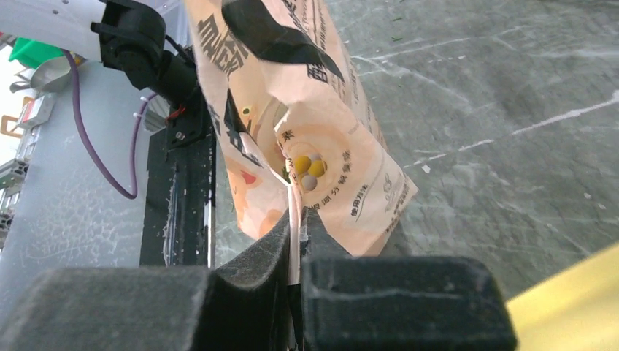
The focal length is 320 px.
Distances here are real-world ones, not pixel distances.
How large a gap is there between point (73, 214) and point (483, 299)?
2.163 feet

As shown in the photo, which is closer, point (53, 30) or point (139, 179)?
point (53, 30)

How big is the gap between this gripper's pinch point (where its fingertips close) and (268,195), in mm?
28

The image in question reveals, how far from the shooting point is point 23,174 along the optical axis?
66.9 cm

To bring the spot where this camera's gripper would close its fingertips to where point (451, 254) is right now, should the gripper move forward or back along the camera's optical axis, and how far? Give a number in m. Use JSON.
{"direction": "forward", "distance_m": 0.118}

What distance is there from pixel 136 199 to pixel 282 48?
429mm

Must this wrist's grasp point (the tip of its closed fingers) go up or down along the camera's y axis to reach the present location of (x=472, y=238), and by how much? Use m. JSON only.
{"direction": "down", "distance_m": 0.036}

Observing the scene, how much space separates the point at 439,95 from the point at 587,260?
0.206 meters

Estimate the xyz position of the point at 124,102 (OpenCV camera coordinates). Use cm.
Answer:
(-35.9, -13.4, 59.0)

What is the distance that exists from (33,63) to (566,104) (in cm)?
103.7

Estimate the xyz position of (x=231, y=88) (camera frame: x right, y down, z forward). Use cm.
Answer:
(-3.6, -3.7, 13.8)

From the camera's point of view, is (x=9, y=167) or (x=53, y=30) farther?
(x=9, y=167)

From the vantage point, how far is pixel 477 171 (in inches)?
11.11

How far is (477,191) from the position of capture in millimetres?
276

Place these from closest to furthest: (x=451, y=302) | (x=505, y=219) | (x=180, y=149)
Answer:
(x=451, y=302), (x=505, y=219), (x=180, y=149)

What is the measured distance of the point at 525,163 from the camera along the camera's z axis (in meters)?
0.267

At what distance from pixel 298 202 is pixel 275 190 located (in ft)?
0.107

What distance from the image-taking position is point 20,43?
74.6 cm

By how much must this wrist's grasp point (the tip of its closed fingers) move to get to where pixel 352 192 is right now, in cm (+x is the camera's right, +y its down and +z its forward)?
(2.6, -0.9, 2.2)

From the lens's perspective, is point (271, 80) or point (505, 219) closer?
point (271, 80)

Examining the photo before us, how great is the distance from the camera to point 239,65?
135 millimetres

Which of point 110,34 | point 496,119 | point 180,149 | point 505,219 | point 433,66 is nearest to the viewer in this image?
point 505,219

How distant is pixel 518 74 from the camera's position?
29.7cm

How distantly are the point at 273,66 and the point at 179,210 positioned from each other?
0.344 m

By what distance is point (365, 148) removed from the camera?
0.158m

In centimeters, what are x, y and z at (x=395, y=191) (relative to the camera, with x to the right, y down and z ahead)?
(4.9, 1.0, 19.2)

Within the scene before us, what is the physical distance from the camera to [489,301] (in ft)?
0.103
